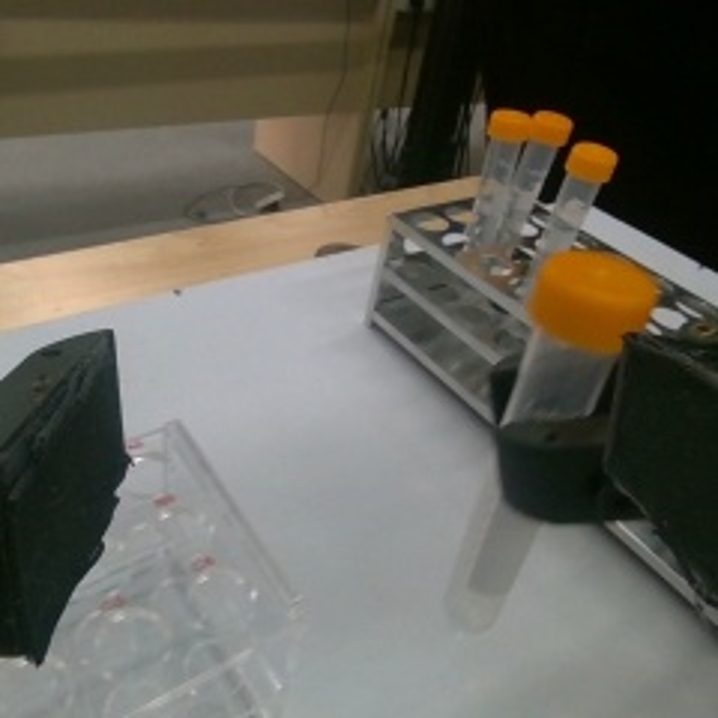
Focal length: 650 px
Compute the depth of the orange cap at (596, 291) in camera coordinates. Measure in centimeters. 11.5 centimeters
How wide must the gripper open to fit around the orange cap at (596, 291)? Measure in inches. 0.8 inches
